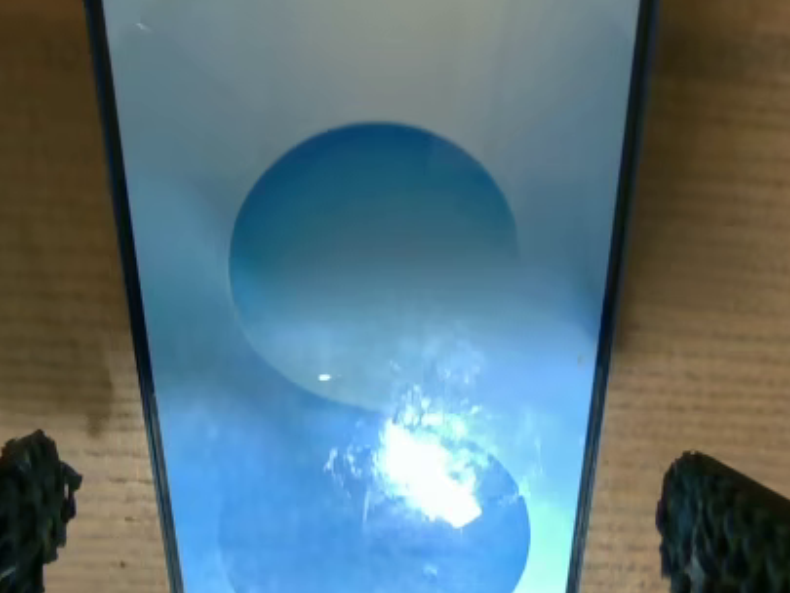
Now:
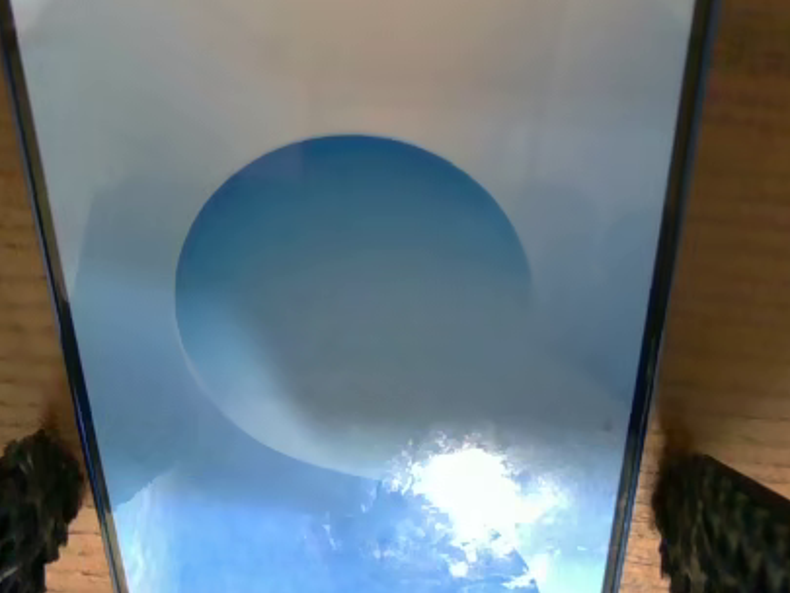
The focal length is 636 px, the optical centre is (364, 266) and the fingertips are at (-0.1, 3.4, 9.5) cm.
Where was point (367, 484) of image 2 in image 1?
[385, 418]
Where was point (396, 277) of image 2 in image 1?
[411, 239]
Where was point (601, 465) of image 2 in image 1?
[575, 393]
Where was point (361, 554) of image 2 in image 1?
[377, 481]
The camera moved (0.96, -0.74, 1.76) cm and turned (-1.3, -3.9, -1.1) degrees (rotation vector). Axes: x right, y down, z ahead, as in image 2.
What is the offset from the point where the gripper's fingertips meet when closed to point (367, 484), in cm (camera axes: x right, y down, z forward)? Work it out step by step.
In image 1: (385, 418)
Lens distortion: small
Corrected for the turn = (385, 418) rotated by (1.3, 3.9, 1.1) degrees = (425, 404)
Shift in y = 404 - 484 = -80 px
Pixels from centre = 404 - 266 = 138 px
Depth = (focal length · move down - pixels from centre · move ahead) / shift = (636 · (-0.74) - 138 · 1.76) / (-80) = (-470.64 - 242.88) / (-80) = -713.52 / (-80) = 8.9 cm
Right of the camera = (x - centre x) · depth / focal length = (367 - 364) · 8.9 / 636 = 0.0 cm
Down from the camera = (y - centre y) · depth / focal length = (484 - 266) · 8.9 / 636 = 3.1 cm
Offset = (right, down, depth) - fingertips = (0.0, 3.1, 8.9) - (-0.1, 3.4, 9.5) = (0.1, -0.3, -0.6) cm
Between the fingers? yes
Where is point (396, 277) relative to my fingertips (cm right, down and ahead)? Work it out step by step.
In image 1: (411, 239)
Lens distortion: small
Corrected for the turn = (411, 239) rotated by (1.3, 3.9, 1.1) degrees = (456, 226)
Shift in x = 456 - 396 = 60 px
Pixels from centre = 456 - 364 = 92 px
Depth = (focal length · move right - pixels from centre · move ahead) / shift = (636 · 0.96 - 92 · 1.76) / 60 = (610.56 - 161.92) / 60 = 448.64 / 60 = 7.5 cm
Right of the camera = (x - centre x) · depth / focal length = (396 - 364) · 7.5 / 636 = 0.4 cm
Down from the camera = (y - centre y) · depth / focal length = (277 - 266) · 7.5 / 636 = 0.1 cm
Offset = (right, down, depth) - fingertips = (0.4, 0.1, 7.5) - (-0.1, 3.4, 9.5) = (0.5, -3.3, -2.0) cm
Between the fingers? no
